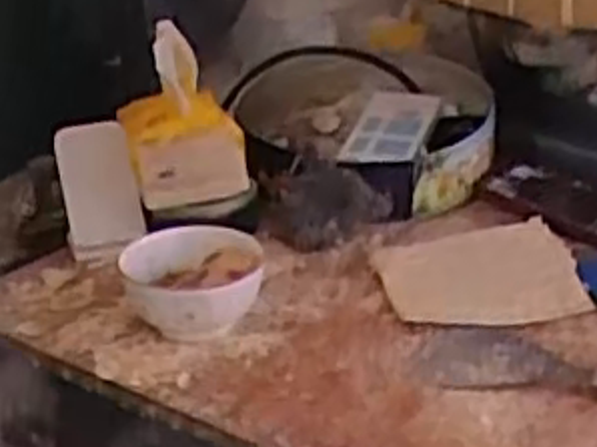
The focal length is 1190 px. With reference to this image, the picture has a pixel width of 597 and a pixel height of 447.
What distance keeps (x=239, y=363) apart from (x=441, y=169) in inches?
12.20

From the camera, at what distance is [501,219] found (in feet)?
3.66

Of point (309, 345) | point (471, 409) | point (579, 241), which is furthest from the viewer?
point (579, 241)

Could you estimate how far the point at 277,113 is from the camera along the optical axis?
1.28m

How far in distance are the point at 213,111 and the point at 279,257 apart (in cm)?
17.2

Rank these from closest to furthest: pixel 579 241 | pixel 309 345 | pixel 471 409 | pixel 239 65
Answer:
pixel 471 409 → pixel 309 345 → pixel 579 241 → pixel 239 65

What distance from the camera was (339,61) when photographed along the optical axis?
137.4 cm

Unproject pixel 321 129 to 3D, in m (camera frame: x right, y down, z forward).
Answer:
(0.025, -0.105, 1.344)

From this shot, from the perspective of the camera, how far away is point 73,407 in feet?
3.85

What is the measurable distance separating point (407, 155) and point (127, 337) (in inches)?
13.45

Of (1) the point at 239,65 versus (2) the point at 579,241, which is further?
(1) the point at 239,65

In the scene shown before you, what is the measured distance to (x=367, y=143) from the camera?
4.073 feet

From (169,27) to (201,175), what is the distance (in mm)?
169

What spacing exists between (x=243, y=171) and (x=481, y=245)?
0.23m

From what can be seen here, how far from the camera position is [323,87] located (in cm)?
134.8

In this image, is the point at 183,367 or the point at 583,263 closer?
the point at 183,367

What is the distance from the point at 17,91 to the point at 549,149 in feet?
2.21

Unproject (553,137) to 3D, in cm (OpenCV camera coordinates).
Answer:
(23.8, -8.0, 114.6)

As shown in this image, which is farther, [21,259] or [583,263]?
[21,259]

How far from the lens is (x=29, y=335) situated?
100.6 cm

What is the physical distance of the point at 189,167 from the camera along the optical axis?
42.48 inches

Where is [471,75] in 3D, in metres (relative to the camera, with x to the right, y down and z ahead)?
(0.186, -0.160, 1.318)

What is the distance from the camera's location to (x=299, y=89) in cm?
135.8
